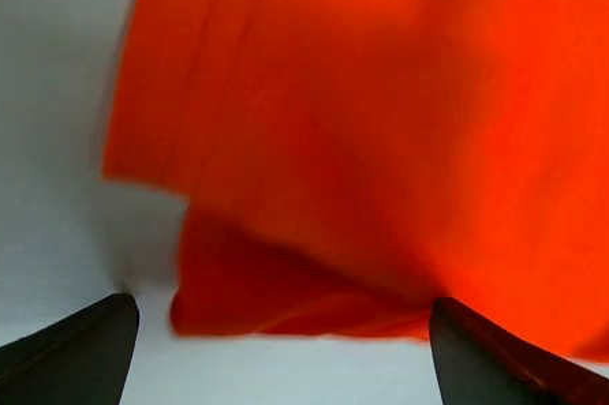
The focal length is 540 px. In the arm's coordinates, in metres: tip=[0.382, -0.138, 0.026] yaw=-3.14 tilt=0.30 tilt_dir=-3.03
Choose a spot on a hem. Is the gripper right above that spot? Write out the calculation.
Hem: at (283, 304)
Spot straight below the gripper: (279, 306)
Offset right in the picture ≈ 0.001 m
Offset up in the picture ≈ 0.000 m
Picture right, in the arm's axes = (cos(yaw), sin(yaw)) = (cos(-3.14), sin(-3.14)) = (-1.000, -0.002)
Picture up, in the arm's axes = (-sin(yaw), cos(yaw)) = (0.002, -1.000)
Move = offset right · picture right + offset up · picture up = 0.001 · (-1.000, -0.002) + 0.000 · (0.002, -1.000) = (-0.001, 0.000) m
Target = tip + move = (0.382, -0.138) + (-0.001, 0.000) = (0.381, -0.138) m
Length of the move = √((-0.001)² + 0.000²) = 0.001 m
Lined up (within 0.02 m)? 0.001 < 0.02, so yes
